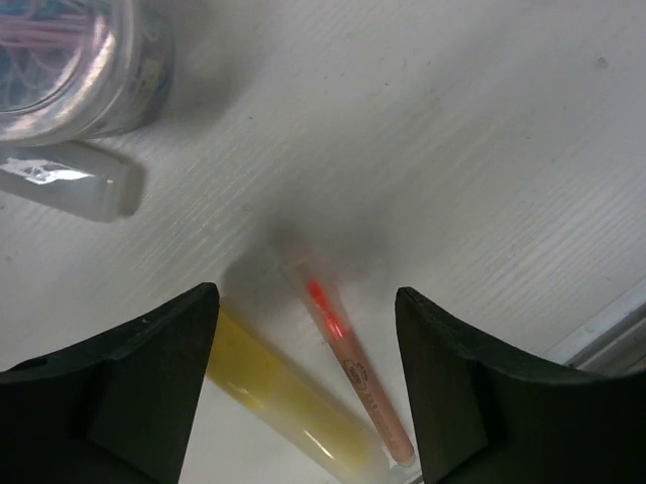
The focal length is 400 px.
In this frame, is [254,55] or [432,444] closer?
[432,444]

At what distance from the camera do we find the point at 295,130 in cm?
14.2

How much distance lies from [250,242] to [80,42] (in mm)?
83

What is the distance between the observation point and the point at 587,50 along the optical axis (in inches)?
5.55

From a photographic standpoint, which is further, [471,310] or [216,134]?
[471,310]

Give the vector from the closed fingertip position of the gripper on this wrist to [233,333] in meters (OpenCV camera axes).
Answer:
(-0.029, 0.017, 0.009)

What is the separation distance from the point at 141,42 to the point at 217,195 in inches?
2.36

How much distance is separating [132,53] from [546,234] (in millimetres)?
162

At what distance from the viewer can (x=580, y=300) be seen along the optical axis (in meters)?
0.176

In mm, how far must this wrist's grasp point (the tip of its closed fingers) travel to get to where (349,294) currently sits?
24

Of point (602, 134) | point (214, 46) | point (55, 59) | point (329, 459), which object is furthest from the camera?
point (329, 459)

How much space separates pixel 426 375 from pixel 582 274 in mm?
110

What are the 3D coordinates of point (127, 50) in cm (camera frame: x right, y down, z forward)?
(-4.4, -4.6, 9.1)

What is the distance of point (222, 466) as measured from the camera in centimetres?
18.9

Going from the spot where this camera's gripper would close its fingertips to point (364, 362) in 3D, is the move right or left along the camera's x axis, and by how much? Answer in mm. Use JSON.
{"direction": "right", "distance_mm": 26}

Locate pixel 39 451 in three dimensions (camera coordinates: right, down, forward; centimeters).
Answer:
(-4.3, 3.1, 6.0)

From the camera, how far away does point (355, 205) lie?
153 mm

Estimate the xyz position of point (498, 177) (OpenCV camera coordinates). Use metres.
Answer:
(0.070, -0.028, 0.154)

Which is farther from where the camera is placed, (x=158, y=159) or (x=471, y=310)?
(x=471, y=310)

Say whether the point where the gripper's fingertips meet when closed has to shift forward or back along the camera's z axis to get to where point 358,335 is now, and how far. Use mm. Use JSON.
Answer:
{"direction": "forward", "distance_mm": 22}

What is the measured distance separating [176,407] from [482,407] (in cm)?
8.2

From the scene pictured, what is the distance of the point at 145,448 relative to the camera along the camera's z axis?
0.300 ft

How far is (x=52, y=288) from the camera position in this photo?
153mm

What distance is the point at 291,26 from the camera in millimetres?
131

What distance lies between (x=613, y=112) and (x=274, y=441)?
200mm

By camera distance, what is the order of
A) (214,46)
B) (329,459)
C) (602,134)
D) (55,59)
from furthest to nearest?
(329,459), (602,134), (214,46), (55,59)

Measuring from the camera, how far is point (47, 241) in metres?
0.147
